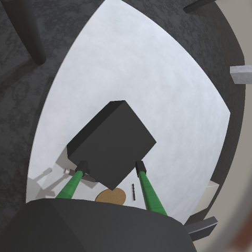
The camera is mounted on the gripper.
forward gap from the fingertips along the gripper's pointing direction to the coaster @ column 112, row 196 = 17.0 centimetres
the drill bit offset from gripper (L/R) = 5.4 centimetres right
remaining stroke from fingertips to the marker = 13.3 centimetres
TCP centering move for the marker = 7.4 centimetres left, 10.7 centimetres down
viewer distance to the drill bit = 36.7 centimetres
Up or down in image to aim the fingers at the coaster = Down
